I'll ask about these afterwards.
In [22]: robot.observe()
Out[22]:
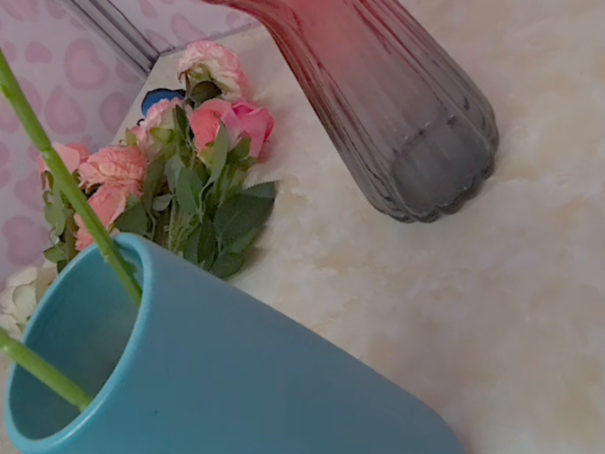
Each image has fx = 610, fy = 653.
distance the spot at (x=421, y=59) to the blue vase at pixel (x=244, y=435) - 231 mm.
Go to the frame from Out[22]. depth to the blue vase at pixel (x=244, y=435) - 204 mm.
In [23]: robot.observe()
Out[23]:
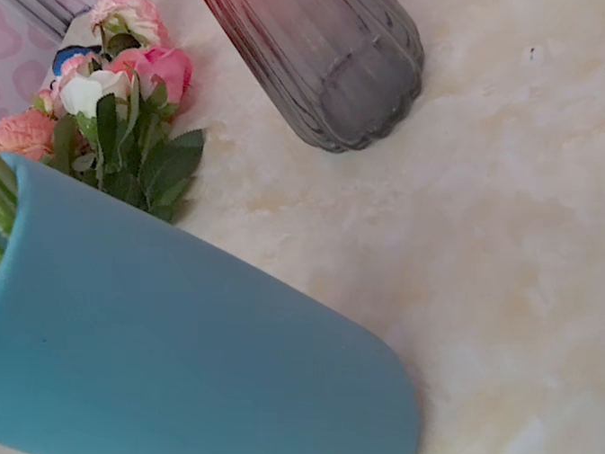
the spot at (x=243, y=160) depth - 473 mm.
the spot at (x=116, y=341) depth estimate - 173 mm.
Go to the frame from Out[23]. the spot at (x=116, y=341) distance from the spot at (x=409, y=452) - 165 mm.
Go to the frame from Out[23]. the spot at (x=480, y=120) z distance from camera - 356 mm.
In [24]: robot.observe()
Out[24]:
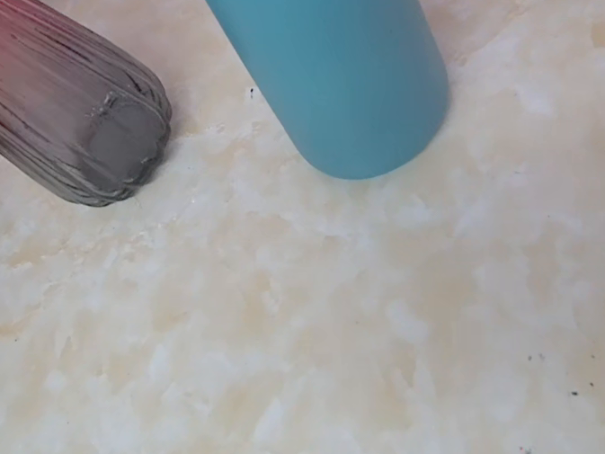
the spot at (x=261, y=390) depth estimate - 332 mm.
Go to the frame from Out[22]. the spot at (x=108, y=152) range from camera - 571 mm.
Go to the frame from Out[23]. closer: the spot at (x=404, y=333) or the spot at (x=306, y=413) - The spot at (x=306, y=413).
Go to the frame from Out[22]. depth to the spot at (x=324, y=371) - 243 mm.
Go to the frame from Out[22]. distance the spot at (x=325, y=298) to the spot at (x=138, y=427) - 270 mm.
